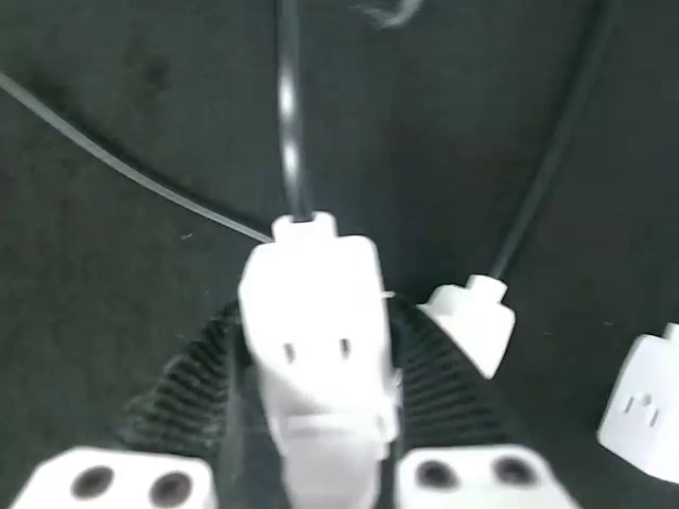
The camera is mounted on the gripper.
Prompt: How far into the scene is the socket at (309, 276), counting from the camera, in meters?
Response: Roughly 0.108 meters from the viewpoint.

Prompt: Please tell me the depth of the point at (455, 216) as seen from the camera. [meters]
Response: That's 0.182 meters.

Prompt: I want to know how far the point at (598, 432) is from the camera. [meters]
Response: Around 0.197 meters.

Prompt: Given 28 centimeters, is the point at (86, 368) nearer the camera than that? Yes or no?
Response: Yes.

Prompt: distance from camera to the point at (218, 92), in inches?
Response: It's roughly 6.6 inches from the lens.

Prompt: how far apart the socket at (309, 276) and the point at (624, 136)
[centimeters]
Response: Close to 14.8 centimeters.

